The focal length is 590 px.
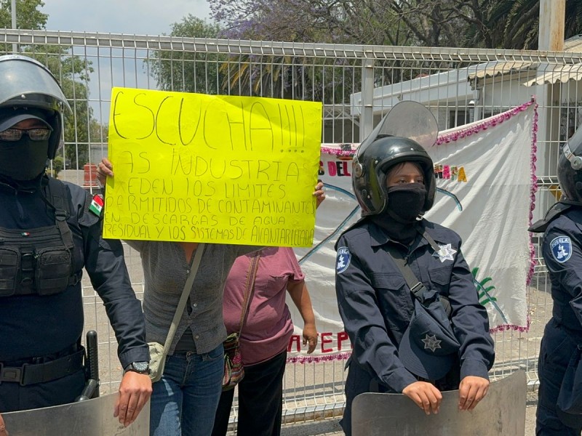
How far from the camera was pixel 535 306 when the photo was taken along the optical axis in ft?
18.0

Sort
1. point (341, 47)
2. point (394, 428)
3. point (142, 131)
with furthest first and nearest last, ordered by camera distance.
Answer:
point (341, 47) → point (142, 131) → point (394, 428)

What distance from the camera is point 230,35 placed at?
71.0 ft

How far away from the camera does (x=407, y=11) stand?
816 inches

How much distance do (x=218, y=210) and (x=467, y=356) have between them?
1.12 metres

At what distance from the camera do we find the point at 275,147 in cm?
254

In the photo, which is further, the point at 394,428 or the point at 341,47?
the point at 341,47

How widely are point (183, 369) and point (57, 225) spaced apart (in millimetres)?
798

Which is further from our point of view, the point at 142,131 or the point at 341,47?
the point at 341,47

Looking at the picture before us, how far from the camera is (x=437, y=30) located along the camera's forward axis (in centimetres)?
2191

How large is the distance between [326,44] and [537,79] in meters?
1.76

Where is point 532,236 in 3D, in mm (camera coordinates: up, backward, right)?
(-149, -4770, 1941)

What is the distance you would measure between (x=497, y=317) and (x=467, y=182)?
112 centimetres

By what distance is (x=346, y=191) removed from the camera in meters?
4.18

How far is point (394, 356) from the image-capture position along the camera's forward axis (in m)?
2.16

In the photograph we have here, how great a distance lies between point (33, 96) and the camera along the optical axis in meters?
2.06

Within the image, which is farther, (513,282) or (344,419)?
(513,282)

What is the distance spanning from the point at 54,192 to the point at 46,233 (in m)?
0.18

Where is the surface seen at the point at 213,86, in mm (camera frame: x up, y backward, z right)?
(868, -3918, -512)

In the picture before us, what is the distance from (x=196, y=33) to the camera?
33.7 meters

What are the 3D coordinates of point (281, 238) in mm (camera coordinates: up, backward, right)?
(-89, -2533, -39)

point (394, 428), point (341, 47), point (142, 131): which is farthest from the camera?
point (341, 47)

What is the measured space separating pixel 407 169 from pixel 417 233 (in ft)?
0.89
